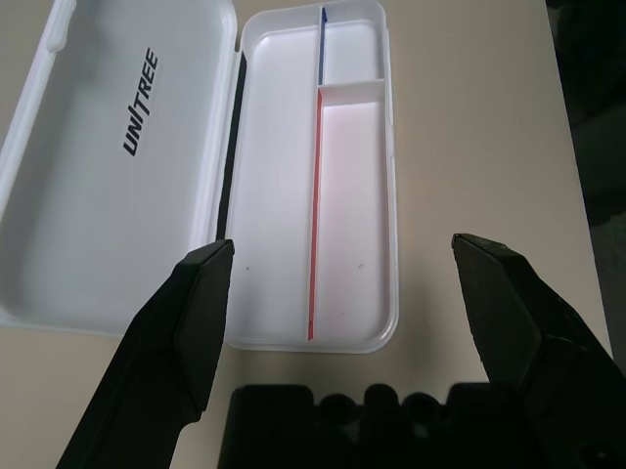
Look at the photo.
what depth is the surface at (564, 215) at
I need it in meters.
~0.175 meters
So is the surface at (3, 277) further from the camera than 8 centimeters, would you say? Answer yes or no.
Yes
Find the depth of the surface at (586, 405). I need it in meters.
~0.067 meters
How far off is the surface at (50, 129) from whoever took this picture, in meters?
~0.125 meters
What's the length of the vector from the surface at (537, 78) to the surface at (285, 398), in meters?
~0.218 meters
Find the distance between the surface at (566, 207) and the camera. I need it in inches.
~6.9 inches
